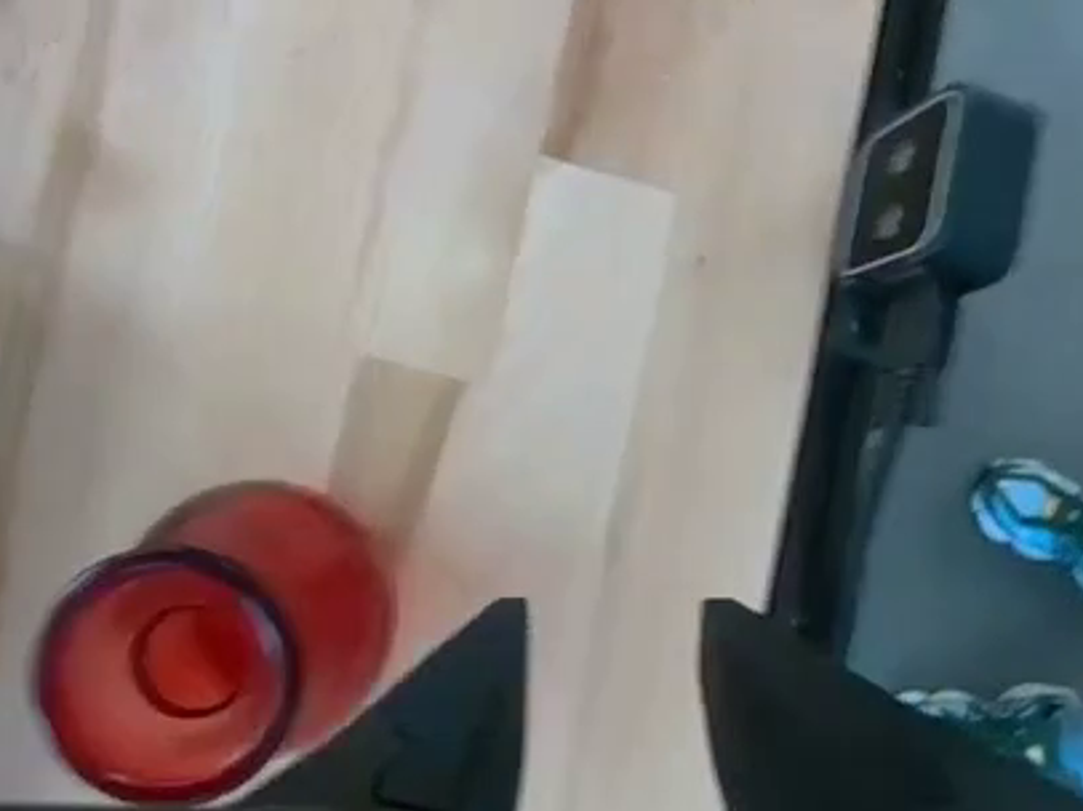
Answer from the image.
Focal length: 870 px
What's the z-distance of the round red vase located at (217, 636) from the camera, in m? roughly 0.151 m
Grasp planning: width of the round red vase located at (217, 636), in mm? roughly 43 mm
